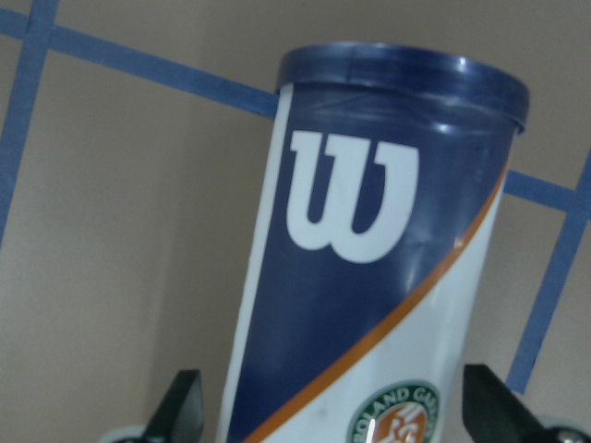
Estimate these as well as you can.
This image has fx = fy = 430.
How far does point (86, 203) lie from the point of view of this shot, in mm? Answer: 179 mm or so.
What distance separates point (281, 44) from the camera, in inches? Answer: 6.8 in, roughly.
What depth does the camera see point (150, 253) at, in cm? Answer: I'd estimate 18.2 cm.
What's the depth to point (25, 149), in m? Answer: 0.176 m, roughly.
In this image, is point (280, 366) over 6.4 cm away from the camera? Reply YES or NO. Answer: YES
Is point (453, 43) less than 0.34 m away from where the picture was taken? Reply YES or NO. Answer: YES
